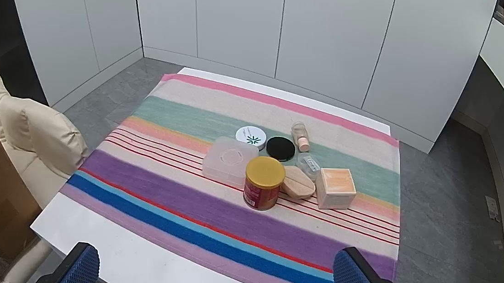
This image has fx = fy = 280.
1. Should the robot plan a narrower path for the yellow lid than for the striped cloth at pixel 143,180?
Yes
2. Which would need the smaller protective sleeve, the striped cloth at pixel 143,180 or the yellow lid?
The yellow lid
